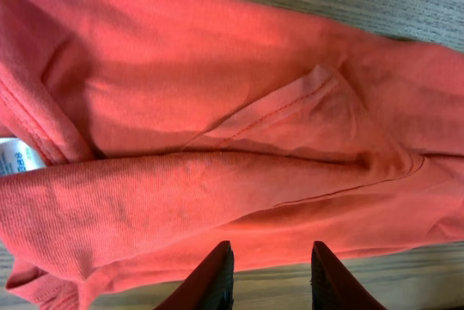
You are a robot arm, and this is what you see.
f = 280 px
**Question:** As the gripper's camera sees it, which way, up or down, to aim at the red cloth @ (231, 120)?
**Answer:** up

**Question:** As the gripper's camera sees it, which way, up or down, to aim at the white tag?
**Answer:** up

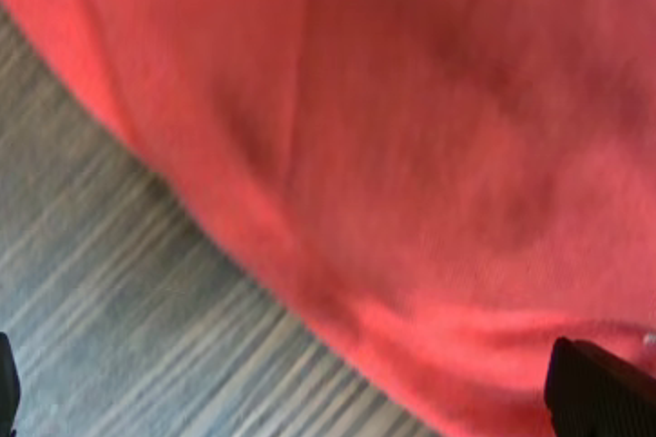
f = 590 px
**Question:** As the gripper's camera sees it, which way, up or down, to aim at the red cloth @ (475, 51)?
**Answer:** up

